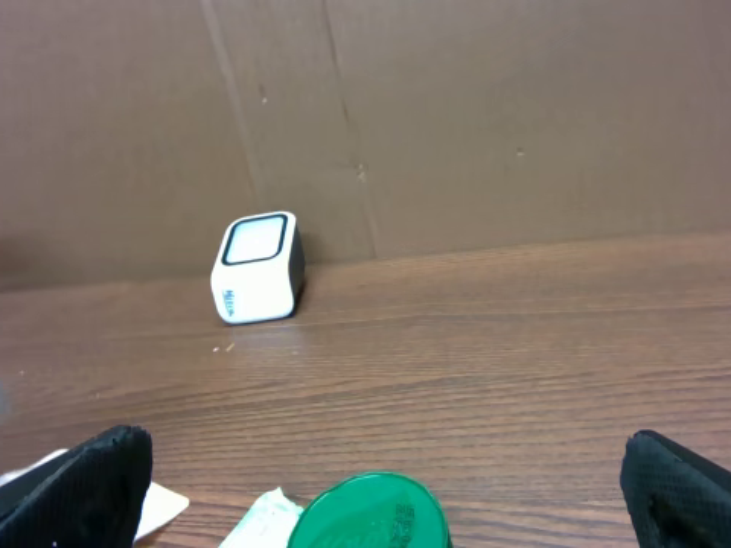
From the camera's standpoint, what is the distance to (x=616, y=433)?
1.042ft

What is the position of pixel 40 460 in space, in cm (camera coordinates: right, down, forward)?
(-26.8, 15.4, 41.8)

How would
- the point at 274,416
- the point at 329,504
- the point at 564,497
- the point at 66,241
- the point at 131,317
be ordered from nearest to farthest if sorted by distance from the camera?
the point at 329,504, the point at 564,497, the point at 274,416, the point at 131,317, the point at 66,241

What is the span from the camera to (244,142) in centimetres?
63.4

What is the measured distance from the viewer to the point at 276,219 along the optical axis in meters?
0.599

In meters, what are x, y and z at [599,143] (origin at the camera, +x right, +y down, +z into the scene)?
(0.258, -0.143, 0.530)

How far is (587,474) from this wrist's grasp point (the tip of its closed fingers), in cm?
25.4

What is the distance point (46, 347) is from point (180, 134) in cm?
31.0

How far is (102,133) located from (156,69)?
0.430ft

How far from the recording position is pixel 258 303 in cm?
54.5

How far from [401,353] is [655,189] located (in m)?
0.348

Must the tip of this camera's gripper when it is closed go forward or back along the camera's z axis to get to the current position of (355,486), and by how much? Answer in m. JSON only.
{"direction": "forward", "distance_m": 0.125}

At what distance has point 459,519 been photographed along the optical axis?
0.286 metres

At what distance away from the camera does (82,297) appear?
74.5 centimetres

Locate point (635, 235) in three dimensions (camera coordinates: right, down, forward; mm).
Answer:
(318, -46, 564)

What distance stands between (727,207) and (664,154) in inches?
3.79

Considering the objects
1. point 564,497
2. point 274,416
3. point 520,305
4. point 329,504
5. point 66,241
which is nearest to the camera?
point 329,504

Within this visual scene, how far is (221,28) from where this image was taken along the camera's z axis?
57.4 cm

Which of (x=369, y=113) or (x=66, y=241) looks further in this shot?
(x=66, y=241)

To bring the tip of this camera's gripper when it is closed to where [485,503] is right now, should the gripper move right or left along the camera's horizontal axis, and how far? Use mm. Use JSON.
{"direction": "right", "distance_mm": 68}

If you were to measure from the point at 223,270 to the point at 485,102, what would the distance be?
343 millimetres

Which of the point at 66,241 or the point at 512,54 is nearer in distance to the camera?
the point at 512,54

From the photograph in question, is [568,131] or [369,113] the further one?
[369,113]

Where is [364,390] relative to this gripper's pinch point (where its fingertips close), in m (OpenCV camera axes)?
(-0.004, 0.063, 0.320)

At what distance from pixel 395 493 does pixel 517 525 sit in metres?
0.107

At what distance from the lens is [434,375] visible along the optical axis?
412 mm

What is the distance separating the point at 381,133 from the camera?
0.584 m
